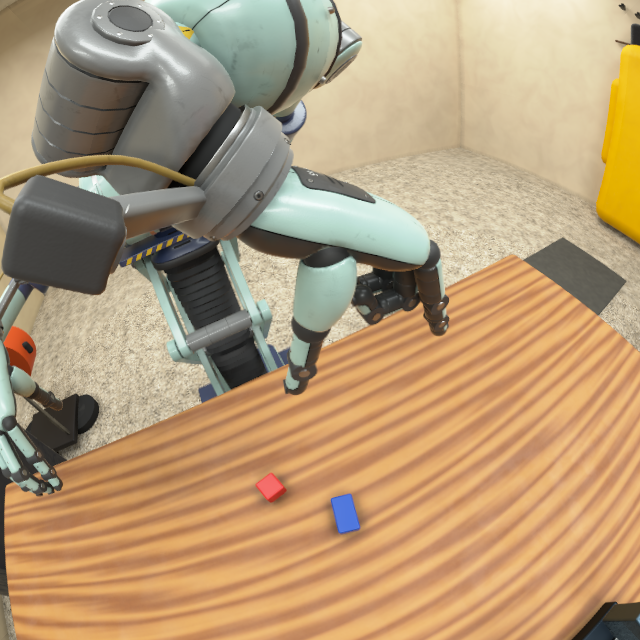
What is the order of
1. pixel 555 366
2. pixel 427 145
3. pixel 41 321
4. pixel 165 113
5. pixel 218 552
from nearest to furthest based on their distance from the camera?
pixel 165 113 → pixel 218 552 → pixel 555 366 → pixel 41 321 → pixel 427 145

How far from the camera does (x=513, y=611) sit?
0.220 metres

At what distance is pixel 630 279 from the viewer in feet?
5.571

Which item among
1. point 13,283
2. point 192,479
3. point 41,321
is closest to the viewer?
point 13,283

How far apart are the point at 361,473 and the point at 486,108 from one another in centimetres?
479.1

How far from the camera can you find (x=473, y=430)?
0.415m

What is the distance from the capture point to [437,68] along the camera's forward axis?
3138mm

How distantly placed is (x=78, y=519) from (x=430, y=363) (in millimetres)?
670

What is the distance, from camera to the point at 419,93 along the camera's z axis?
3307mm

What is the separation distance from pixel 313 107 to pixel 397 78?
121.5cm

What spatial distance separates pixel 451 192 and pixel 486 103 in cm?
192.3

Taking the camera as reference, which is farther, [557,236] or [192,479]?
[557,236]

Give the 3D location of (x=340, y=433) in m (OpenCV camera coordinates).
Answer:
(0.030, 0.166, 0.448)

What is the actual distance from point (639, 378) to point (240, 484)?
2.435 ft

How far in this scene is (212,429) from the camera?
47.6 cm

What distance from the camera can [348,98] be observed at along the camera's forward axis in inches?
119.61

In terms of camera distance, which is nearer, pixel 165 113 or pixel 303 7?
pixel 165 113

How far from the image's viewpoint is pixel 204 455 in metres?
0.444

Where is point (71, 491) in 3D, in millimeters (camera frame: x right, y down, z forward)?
(-447, 309, 394)

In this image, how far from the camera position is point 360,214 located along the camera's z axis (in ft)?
0.446

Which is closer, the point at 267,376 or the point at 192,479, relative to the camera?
the point at 192,479

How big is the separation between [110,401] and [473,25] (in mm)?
5549

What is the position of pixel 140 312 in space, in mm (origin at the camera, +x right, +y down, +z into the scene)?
(-1352, -56, 2152)
